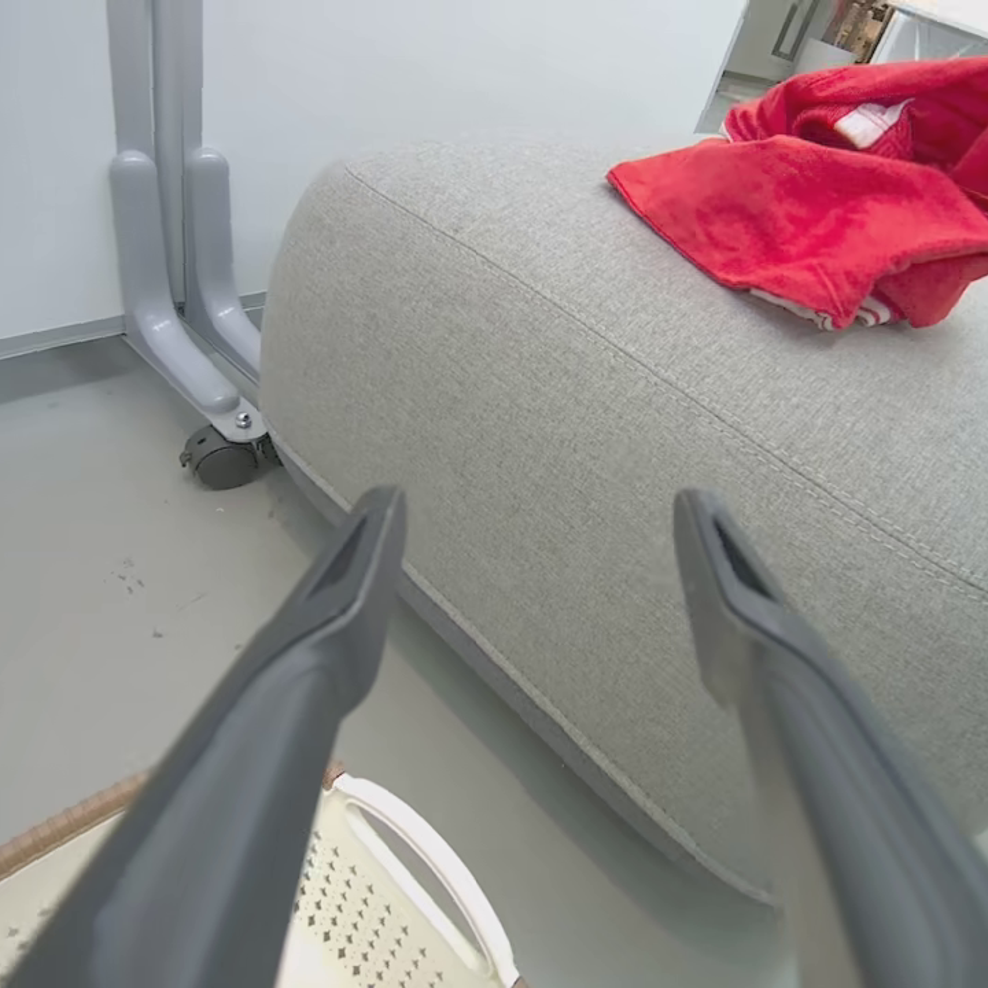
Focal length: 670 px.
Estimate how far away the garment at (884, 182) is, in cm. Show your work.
Real size ≈ 15.0 cm
Edges: (828, 70), (949, 312)
Apparent size = √((949 - 828)² + (312 - 70)²) = 271 px
Distance = focal length · real size / apparent size = 670 · 15.0 / 271 = 37.1 cm
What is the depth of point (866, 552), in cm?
28.6
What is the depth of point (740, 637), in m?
0.078
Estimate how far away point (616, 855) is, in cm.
47.2
